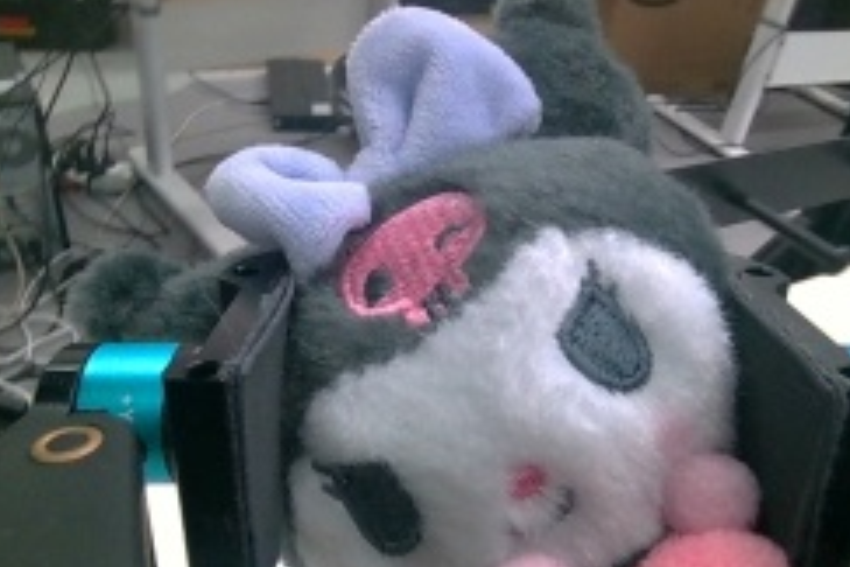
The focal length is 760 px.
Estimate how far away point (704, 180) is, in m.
0.225
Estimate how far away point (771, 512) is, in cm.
7.9
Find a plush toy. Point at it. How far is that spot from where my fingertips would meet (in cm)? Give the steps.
Where the fingertips would meet: pixel (496, 344), depth ≈ 11.2 cm
Plush toy: pixel (522, 540), depth ≈ 7.8 cm
Forward = object depth - fingertip depth = 7.8 - 11.2 = -3.4 cm
Right of the fingertips ≈ 0.0 cm
Down from the fingertips ≈ 1.8 cm
Straight-line distance = √(forward² + right² + down²) = √((-3.4)² + 0.0² + 1.8²) = 3.8 cm
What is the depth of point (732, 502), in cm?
8.0
